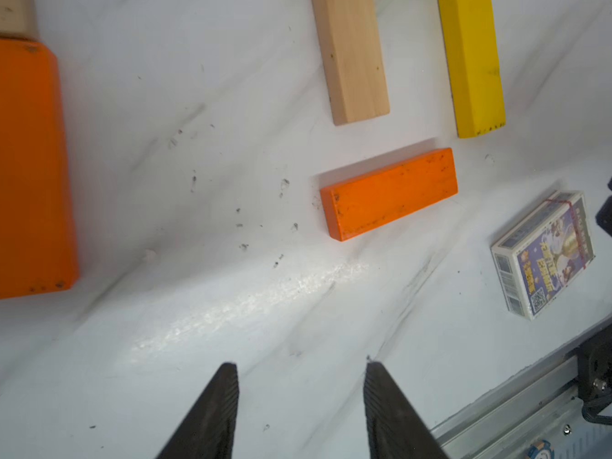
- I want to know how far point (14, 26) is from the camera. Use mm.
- 105 mm
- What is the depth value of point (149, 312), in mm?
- 151 mm
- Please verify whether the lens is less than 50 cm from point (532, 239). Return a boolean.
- true
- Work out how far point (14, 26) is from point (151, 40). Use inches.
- 1.8 in
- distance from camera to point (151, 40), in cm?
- 13.3 cm
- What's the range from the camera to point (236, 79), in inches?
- 5.9 in
